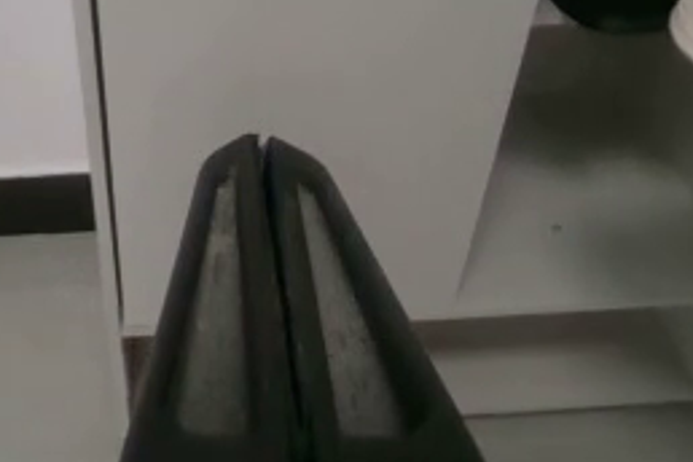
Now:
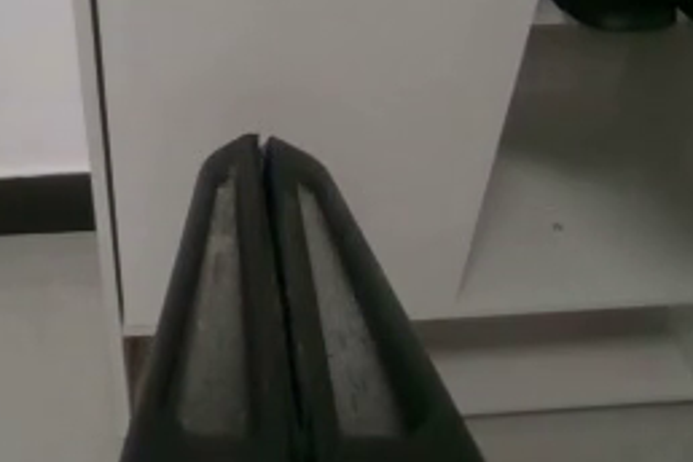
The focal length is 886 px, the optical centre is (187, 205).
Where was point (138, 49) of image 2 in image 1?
[137, 49]
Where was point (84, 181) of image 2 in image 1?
[84, 181]
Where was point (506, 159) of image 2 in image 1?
[505, 160]
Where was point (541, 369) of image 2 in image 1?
[540, 370]
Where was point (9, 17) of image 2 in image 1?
[9, 17]
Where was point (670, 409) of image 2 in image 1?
[669, 410]
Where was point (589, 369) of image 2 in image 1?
[589, 370]
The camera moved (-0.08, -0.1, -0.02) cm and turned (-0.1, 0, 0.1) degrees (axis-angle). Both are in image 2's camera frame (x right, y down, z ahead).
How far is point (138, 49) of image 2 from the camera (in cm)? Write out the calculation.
In image 1: (137, 49)
Lens distortion: small
Corrected for the turn = (137, 49) rotated by (0.1, 0, -0.1) degrees = (137, 47)
Parallax in y = 47 - 49 = -2 px, too small to triangulate
Depth ≈ 45.1 cm
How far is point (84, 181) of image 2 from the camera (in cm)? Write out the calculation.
In image 1: (84, 181)
Lens distortion: small
Corrected for the turn = (84, 181) rotated by (0.1, 0, -0.1) degrees = (84, 180)
Parallax in y = 180 - 181 = -1 px, too small to triangulate
Depth ≈ 84.2 cm
